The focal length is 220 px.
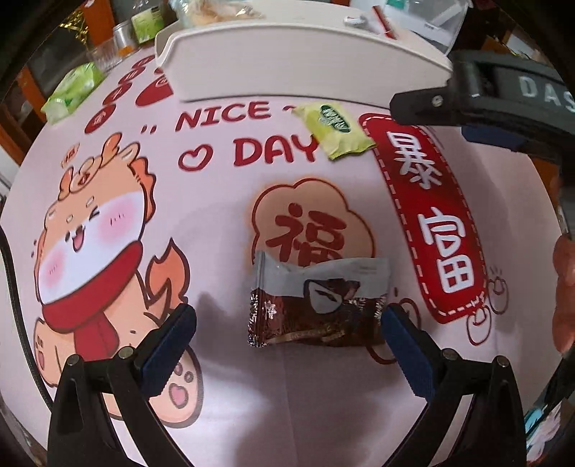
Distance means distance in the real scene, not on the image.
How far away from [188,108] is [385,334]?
0.25 metres

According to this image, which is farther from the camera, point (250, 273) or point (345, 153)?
point (345, 153)

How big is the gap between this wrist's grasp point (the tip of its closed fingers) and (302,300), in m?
0.03

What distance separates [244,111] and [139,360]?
20.1 centimetres

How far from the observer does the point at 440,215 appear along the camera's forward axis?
0.15 meters

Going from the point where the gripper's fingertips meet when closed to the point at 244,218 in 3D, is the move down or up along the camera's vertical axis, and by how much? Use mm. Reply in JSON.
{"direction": "up", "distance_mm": 50}

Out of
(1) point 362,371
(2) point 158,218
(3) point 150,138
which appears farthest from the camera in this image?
(3) point 150,138

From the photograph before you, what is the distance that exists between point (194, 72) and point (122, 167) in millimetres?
108

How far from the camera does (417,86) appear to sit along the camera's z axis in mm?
149

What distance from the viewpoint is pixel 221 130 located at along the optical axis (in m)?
0.17

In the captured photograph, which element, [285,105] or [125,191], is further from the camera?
[285,105]

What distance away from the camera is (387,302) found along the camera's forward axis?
0.404 feet

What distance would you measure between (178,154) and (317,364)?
18.1cm

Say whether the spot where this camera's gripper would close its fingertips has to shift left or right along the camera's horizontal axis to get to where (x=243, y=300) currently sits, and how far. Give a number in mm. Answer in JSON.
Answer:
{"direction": "left", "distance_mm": 24}

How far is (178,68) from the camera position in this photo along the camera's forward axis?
5.32 inches

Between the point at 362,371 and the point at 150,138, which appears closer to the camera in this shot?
the point at 362,371

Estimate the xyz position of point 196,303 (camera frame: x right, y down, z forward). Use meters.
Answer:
(-0.052, 0.035, 0.118)

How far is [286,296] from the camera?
0.354 feet

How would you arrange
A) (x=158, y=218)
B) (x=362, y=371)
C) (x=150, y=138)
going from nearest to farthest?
(x=362, y=371), (x=158, y=218), (x=150, y=138)

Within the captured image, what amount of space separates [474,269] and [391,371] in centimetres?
11.2

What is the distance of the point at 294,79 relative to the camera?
16.4 centimetres

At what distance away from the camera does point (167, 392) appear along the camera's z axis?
0.10m

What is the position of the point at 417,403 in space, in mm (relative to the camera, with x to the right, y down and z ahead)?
(88, 107, 98)

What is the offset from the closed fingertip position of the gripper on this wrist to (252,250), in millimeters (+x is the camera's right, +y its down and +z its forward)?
(-20, -30, 0)

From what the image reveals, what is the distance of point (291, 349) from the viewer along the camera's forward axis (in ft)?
0.37

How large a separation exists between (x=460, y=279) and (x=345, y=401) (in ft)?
0.40

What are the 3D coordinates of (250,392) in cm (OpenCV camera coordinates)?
(-1.9, 8.3, 10.2)
